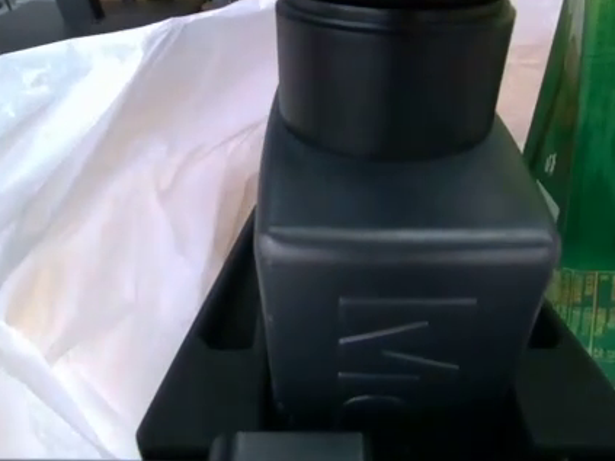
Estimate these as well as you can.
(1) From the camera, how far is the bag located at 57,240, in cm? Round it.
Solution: 14 centimetres
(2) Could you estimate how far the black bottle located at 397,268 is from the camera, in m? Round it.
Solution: 0.05 metres
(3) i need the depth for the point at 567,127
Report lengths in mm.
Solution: 96 millimetres
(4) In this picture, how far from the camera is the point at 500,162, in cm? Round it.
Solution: 6 centimetres
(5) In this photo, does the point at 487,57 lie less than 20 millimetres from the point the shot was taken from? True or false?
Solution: false
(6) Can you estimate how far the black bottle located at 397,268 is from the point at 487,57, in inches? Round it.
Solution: 1 inch
